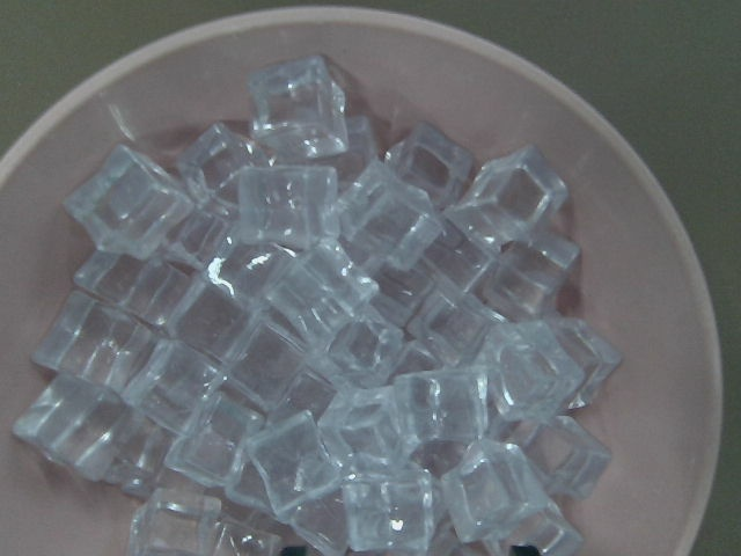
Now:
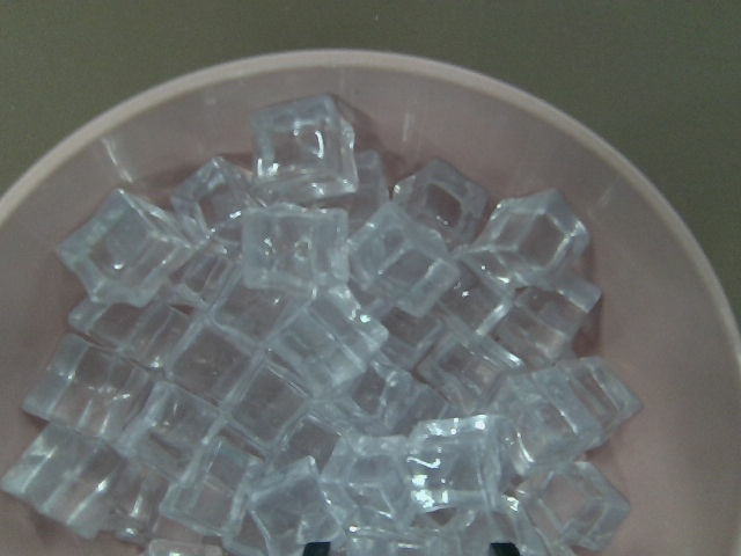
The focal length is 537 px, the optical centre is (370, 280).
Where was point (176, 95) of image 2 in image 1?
[176, 52]
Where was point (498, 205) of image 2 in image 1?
[482, 167]
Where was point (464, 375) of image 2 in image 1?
[451, 333]
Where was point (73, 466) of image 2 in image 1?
[80, 412]
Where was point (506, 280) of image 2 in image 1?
[492, 239]
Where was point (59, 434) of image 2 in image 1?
[66, 386]
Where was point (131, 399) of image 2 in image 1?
[134, 354]
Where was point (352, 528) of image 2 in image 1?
[349, 476]
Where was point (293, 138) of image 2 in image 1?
[287, 98]
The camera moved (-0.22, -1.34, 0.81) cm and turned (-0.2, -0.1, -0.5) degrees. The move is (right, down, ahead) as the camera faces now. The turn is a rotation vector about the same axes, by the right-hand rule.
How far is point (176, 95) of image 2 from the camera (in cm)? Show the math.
In image 1: (176, 52)
Lens distortion: small
Without the rotation = (176, 52) rotated by (0.2, 0.1, 0.5) degrees = (179, 48)
Shift in y = 48 - 95 = -47 px
Pixels from centre = 48 - 280 = -232 px
Depth = (focal length × move down - pixels from centre × move ahead) / shift = (537 × (-1.34) - (-232) × 0.81) / (-47) = (-719.58 - (-187.92)) / (-47) = -531.66 / (-47) = 11.3 cm
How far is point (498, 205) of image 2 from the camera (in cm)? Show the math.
In image 1: (482, 167)
Lens distortion: small
Without the rotation = (482, 167) rotated by (0.2, 0.1, 0.5) degrees = (484, 166)
Shift in y = 166 - 205 = -39 px
Pixels from centre = 166 - 280 = -114 px
Depth = (focal length × move down - pixels from centre × move ahead) / shift = (537 × (-1.34) - (-114) × 0.81) / (-39) = (-719.58 - (-92.34)) / (-39) = -627.24 / (-39) = 16.1 cm
